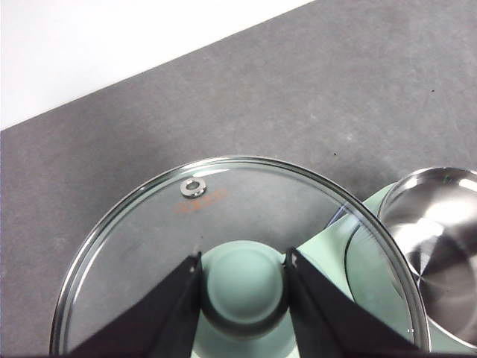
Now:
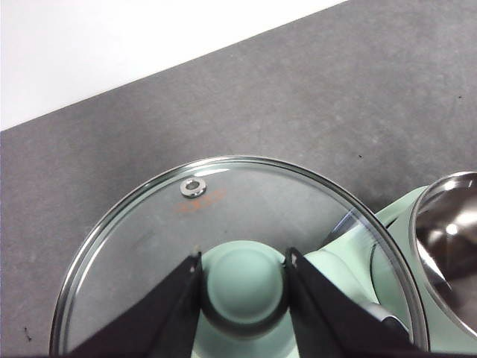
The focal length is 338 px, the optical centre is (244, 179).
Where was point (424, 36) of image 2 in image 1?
[396, 31]
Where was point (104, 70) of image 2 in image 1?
[72, 78]
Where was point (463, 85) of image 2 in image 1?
[435, 78]
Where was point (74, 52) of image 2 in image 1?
[38, 61]
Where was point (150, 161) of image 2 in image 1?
[123, 169]
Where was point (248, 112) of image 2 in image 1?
[222, 115]
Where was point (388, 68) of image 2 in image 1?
[361, 64]
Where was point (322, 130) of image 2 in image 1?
[297, 129]
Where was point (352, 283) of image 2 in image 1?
hidden
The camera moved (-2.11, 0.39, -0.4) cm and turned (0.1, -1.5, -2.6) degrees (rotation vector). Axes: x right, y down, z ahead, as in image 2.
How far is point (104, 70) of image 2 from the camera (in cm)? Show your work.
Same point in image 1: (72, 78)
Lens distortion: small
With the camera's turn undone = (72, 78) rotated by (-0.1, 1.5, 2.6) degrees = (88, 73)
Shift in x = 88 − 104 = -16 px
Pixels from centre = 88 − 244 = -156 px
Depth = (focal length × move right − pixels from centre × move ahead) ÷ shift = (338 × (-2.11) − (-156) × (-0.4)) ÷ (-16) = (-713.18 − 62.4) ÷ (-16) = -775.58 ÷ (-16) = 48.5 cm
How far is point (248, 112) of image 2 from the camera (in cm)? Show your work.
Same point in image 1: (222, 115)
Lens distortion: small
With the camera's turn undone = (222, 115) rotated by (-0.1, 1.5, 2.6) degrees = (234, 115)
Shift in x = 234 − 248 = -14 px
Pixels from centre = 234 − 244 = -10 px
Depth = (focal length × move right − pixels from centre × move ahead) ÷ shift = (338 × (-2.11) − (-10) × (-0.4)) ÷ (-14) = (-713.18 − 4) ÷ (-14) = -717.18 ÷ (-14) = 51.2 cm
